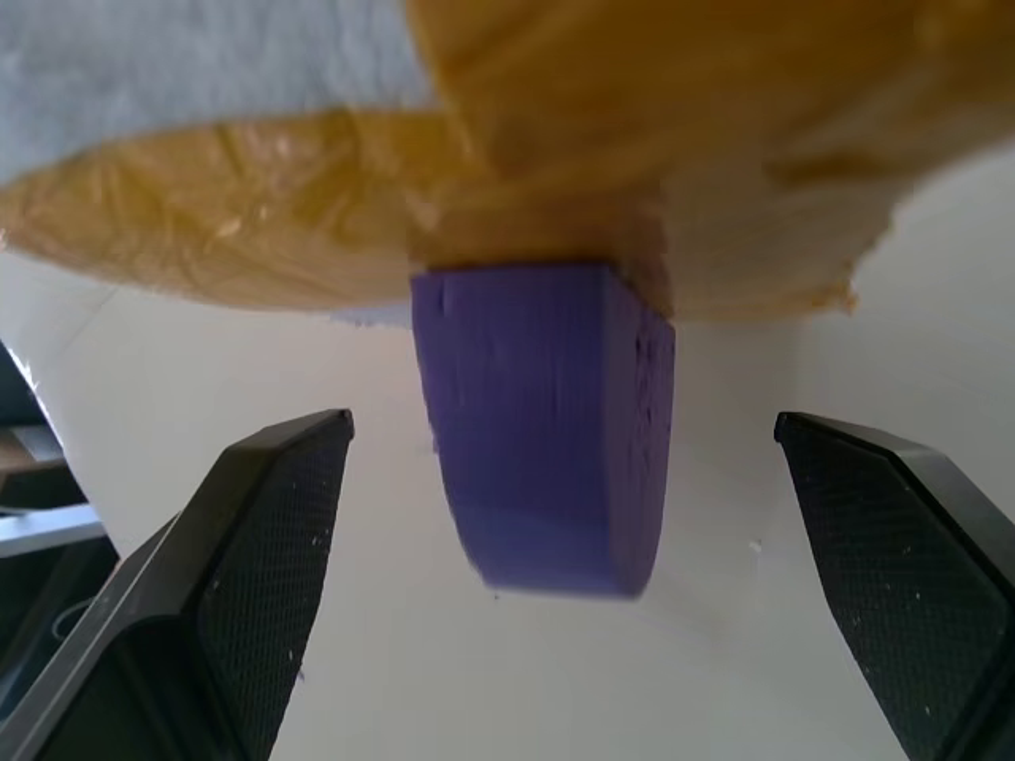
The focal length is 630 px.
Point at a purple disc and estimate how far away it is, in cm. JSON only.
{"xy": [547, 436], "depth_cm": 7.1}
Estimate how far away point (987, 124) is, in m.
0.088
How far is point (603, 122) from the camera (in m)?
0.044
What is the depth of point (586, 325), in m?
0.068
